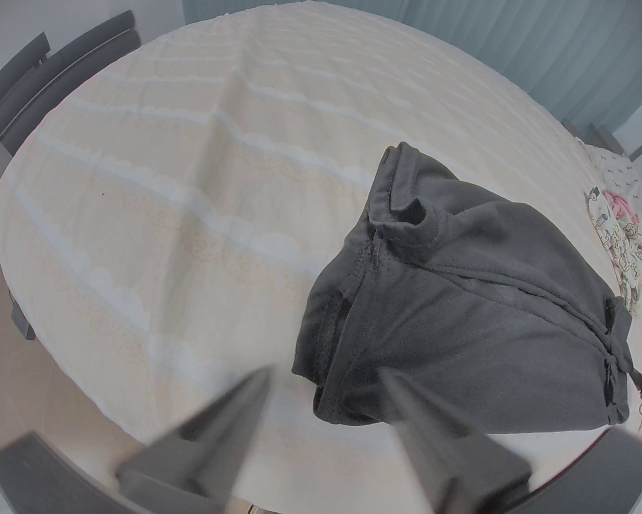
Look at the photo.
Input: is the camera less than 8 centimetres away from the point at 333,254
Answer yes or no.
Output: No
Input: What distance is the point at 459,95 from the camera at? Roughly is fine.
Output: Close to 27 centimetres.
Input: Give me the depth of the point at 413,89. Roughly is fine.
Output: Roughly 23 centimetres from the viewpoint.
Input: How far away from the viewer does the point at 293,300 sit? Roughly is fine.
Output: The depth is 11 centimetres.
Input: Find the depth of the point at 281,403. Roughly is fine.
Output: About 9 centimetres from the camera.
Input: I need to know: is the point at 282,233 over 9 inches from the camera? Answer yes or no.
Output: No
